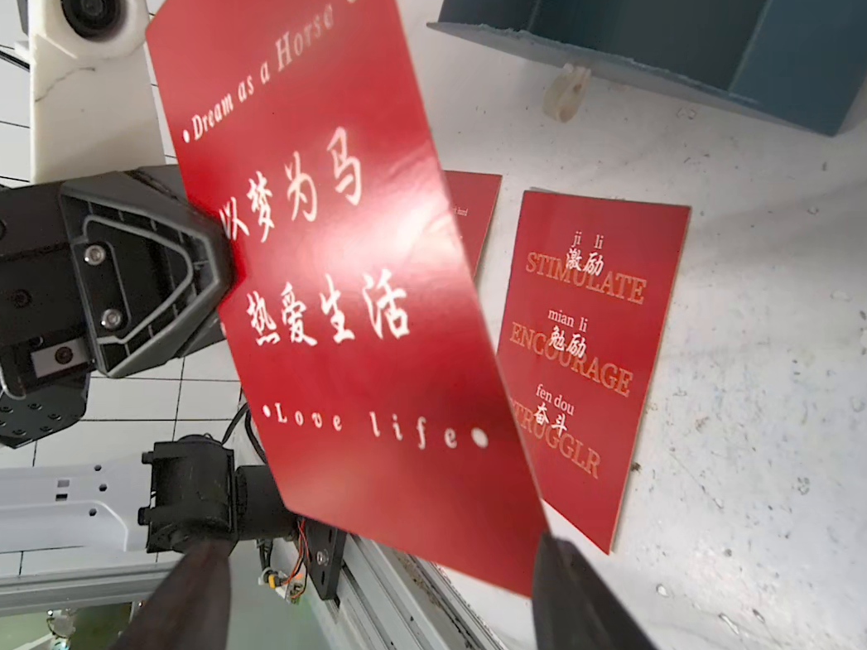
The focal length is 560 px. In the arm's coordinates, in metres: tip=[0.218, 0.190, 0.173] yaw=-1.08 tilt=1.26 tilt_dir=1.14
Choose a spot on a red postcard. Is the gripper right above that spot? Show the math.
Red postcard: pixel (290, 92)
Where the gripper would land: (487, 568)
Error right in the picture ≈ 0.002 m
Error up in the picture ≈ 0.084 m
Picture right, in the arm's axes = (cos(yaw), sin(yaw)) = (cos(-1.08), sin(-1.08)) = (0.471, -0.882)
Picture up, in the arm's axes = (-sin(yaw), cos(yaw)) = (0.882, 0.471)
Move = error right * picture right + error up * picture up = 0.002 * (0.471, -0.882) + 0.084 * (0.882, 0.471) = (0.075, 0.038) m
Target = tip + move = (0.218, 0.190) + (0.075, 0.038) = (0.293, 0.228) m
Distance to move = sqrt(0.075^2 + 0.038^2) = 0.084 m
Lined up (within 0.02 m)? 0.084 >= 0.02, so no
